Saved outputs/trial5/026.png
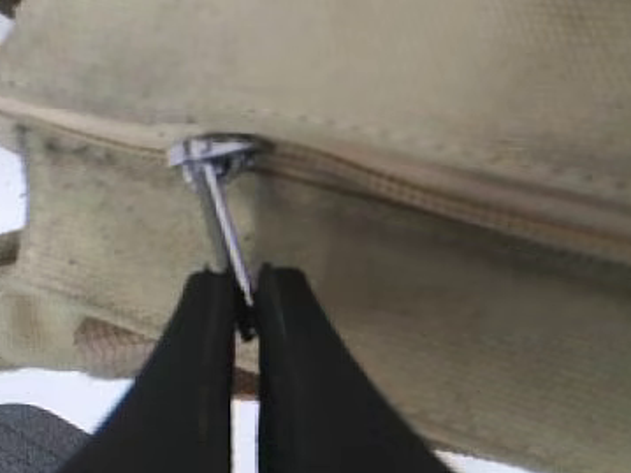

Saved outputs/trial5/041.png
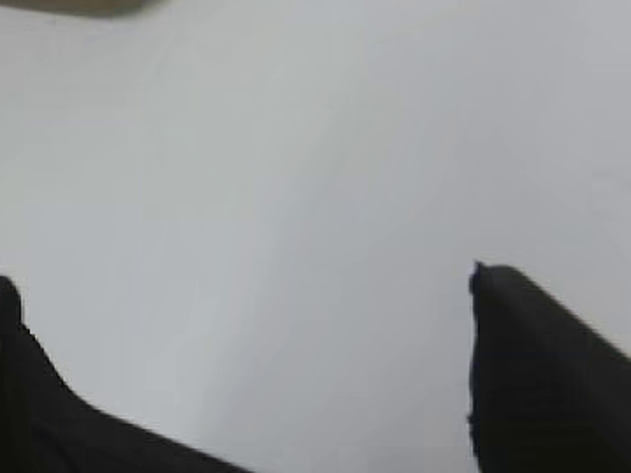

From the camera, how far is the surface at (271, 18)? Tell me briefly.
Maybe 423 millimetres.
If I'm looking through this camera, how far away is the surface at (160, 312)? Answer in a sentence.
It's about 372 millimetres away.
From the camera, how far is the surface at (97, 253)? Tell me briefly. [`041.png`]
Roughly 381 millimetres.
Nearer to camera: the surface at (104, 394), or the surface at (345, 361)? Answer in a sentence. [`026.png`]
I'd say the surface at (345, 361).
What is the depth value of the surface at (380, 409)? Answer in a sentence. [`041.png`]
It's 359 millimetres away.
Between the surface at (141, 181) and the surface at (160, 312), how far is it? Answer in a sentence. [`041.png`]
It comes to 62 millimetres.
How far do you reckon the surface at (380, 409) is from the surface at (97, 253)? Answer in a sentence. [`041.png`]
It's about 139 millimetres.
